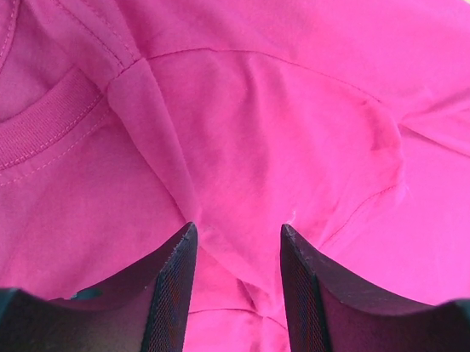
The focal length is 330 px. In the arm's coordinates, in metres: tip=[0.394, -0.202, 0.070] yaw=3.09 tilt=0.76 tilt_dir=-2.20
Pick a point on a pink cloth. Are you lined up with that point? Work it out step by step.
Pink cloth: pixel (133, 110)
Where the gripper would land, going straight down: (196, 204)
Gap right in the image ≈ -0.035 m
Gap up in the image ≈ 0.054 m
Image right, in the arm's axes = (cos(yaw), sin(yaw)) = (cos(3.09), sin(3.09)) = (-0.999, 0.052)
Image up, in the arm's axes = (-sin(yaw), cos(yaw)) = (-0.052, -0.999)
Move = gap right * image right + gap up * image up = -0.035 * (-0.999, 0.052) + 0.054 * (-0.052, -0.999) = (0.032, -0.056) m
Goal = tip + move = (0.394, -0.202) + (0.032, -0.056) = (0.426, -0.258) m
Distance to move = sqrt(0.032^2 + (-0.056)^2) = 0.064 m
Lined up (within 0.02 m)? 0.064 >= 0.02, so no
